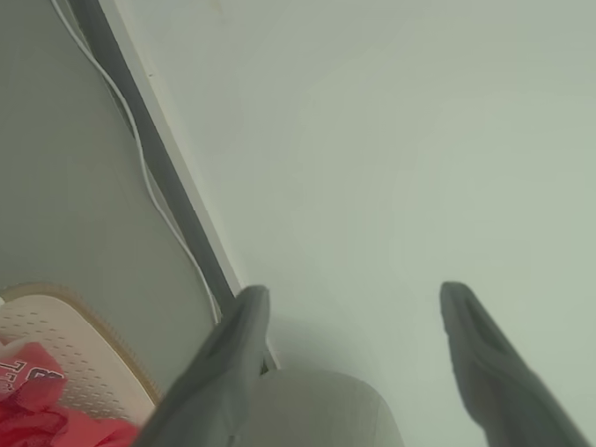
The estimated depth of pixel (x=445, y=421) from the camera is 88.8 centimeters.
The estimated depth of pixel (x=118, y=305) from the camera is 65.4 centimeters.
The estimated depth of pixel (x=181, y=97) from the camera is 69.6 centimeters.
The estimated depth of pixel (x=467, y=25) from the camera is 52.5 centimeters.
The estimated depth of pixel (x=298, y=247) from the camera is 77.0 centimeters.
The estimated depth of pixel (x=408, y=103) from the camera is 59.3 centimeters.
